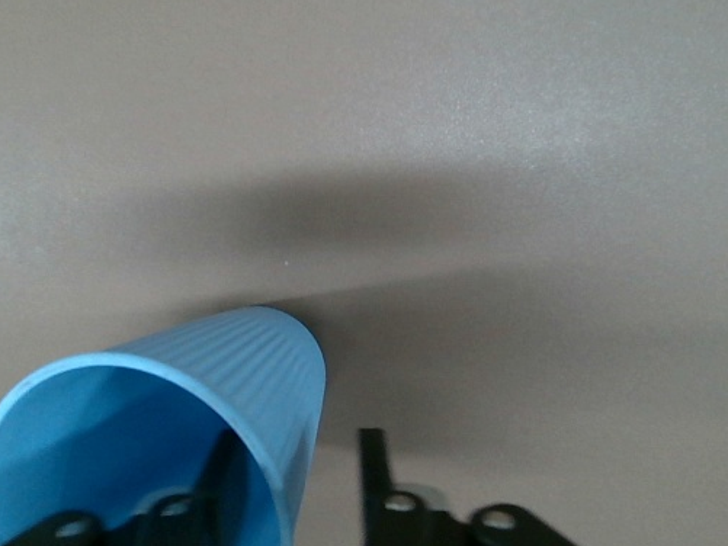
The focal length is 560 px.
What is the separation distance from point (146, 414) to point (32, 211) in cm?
10.7

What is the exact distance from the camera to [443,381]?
229 millimetres

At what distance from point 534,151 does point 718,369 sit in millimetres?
106

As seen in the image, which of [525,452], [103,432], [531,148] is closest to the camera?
[103,432]

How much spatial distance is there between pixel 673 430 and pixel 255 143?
0.197 meters

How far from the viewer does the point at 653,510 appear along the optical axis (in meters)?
0.228

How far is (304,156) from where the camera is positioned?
0.721ft

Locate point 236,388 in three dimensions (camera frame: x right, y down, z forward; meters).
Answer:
(-0.032, 0.029, 0.140)

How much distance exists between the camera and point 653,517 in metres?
0.228

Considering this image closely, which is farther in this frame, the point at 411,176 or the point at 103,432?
the point at 411,176

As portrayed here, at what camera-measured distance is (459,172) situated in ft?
0.700

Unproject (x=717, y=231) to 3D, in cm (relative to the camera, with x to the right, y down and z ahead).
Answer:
(12.7, -1.5, 20.6)

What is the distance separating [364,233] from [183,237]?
0.250ft

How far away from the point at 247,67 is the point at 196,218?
0.064 m

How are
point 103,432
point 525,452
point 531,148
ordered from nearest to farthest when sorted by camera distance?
point 103,432 < point 531,148 < point 525,452

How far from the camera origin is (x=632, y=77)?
0.200 metres

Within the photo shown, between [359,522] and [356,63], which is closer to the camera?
[356,63]

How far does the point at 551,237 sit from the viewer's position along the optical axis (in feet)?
0.701

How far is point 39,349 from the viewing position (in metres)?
0.251

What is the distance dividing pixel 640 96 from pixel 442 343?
0.379 ft

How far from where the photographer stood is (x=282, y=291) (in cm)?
23.1

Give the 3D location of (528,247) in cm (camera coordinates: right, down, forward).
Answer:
(6.2, -1.0, 21.5)
